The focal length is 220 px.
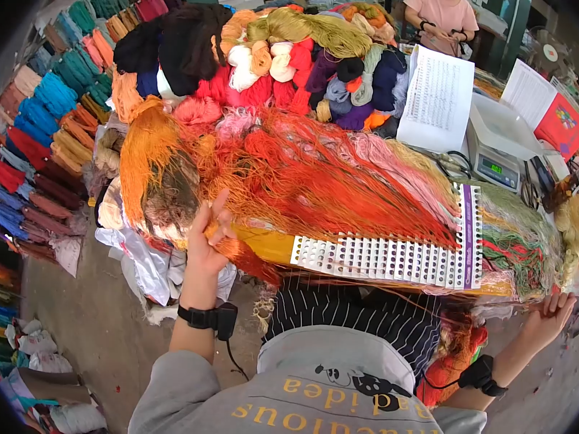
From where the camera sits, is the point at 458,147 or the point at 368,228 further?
the point at 458,147

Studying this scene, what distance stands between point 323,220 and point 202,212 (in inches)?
9.72

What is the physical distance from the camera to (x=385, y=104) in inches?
18.34

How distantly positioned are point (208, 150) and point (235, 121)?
4.15 inches

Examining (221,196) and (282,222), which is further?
(282,222)

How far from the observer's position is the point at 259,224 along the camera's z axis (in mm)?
520

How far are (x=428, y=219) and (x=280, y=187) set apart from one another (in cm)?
34.5

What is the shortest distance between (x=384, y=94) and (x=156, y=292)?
117.2 centimetres

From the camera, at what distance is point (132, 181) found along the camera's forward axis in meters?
0.47

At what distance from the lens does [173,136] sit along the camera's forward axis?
19.10 inches

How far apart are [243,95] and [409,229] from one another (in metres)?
0.51

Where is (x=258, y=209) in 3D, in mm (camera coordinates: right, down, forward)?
(-74, -19, 530)

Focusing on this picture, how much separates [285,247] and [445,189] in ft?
1.28

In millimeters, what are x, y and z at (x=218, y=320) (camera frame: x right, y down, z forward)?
(-128, 182, 351)

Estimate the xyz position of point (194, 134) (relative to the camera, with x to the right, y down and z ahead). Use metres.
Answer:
(-0.257, -0.223, 0.533)

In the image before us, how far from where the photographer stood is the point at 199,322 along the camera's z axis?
1.093 ft

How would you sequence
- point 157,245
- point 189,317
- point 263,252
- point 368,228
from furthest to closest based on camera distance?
1. point 157,245
2. point 263,252
3. point 368,228
4. point 189,317

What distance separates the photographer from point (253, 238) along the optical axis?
51.1cm

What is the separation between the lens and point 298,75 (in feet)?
1.50

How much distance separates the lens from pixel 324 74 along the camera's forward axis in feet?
1.48

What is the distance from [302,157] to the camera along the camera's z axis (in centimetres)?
52.0

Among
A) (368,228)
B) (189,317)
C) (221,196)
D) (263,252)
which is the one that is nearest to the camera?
(189,317)

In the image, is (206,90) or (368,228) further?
(206,90)
